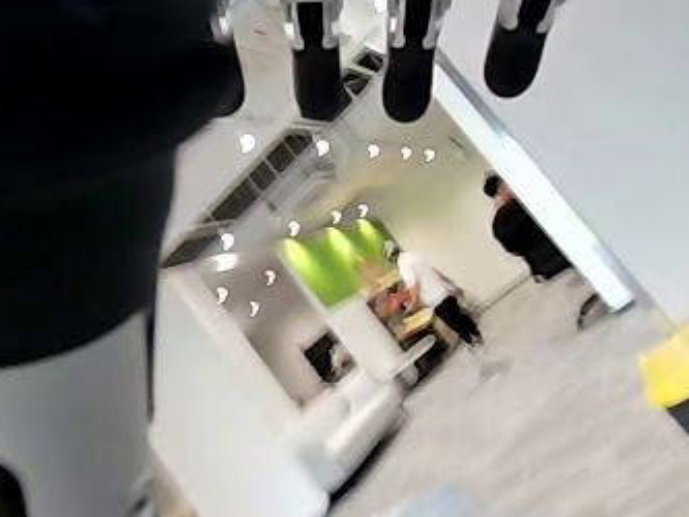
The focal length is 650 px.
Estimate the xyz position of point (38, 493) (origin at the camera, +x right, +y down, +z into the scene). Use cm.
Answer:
(-7.5, 5.8, 15.6)

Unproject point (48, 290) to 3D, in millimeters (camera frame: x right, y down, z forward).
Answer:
(-62, 7, 131)

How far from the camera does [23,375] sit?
0.139m

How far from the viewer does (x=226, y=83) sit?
3.13 inches

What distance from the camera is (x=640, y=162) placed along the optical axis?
5.018ft

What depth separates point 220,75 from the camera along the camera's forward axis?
7.7 centimetres

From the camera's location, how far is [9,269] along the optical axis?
0.410 feet

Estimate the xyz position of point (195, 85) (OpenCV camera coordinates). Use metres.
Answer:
(-0.017, -0.020, 0.073)

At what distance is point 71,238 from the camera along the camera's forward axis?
128 millimetres

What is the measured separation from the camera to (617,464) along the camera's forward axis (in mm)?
1972

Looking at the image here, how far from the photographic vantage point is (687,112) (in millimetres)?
1493

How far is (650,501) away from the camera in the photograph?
5.573 feet
